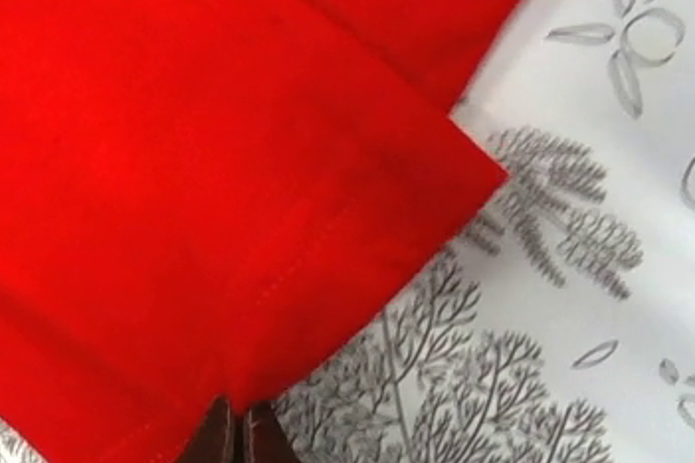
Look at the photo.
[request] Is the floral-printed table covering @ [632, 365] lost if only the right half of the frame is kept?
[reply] no
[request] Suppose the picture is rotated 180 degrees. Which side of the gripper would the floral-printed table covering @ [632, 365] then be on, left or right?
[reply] left
